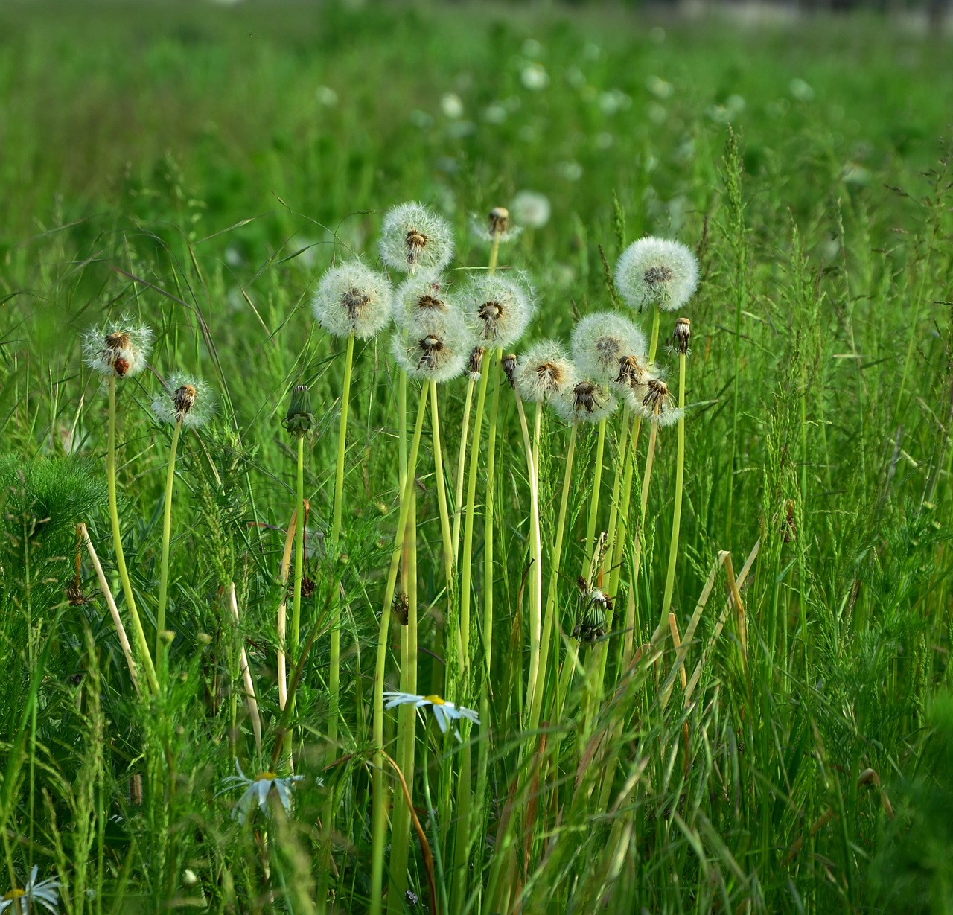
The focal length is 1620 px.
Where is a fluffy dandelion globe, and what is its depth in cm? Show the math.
Position in the image: (657, 274)
Opposite edges: (616, 274), (697, 275)
Apparent size = √((697 - 616)² + (275 - 274)²) = 81 px
Real size ≈ 4.2 cm
Depth = focal length × real size / apparent size = 1620 × 4.2 / 81 = 84.0 cm
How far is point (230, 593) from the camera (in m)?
0.788
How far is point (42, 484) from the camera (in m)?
0.815
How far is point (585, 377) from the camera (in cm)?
82.7
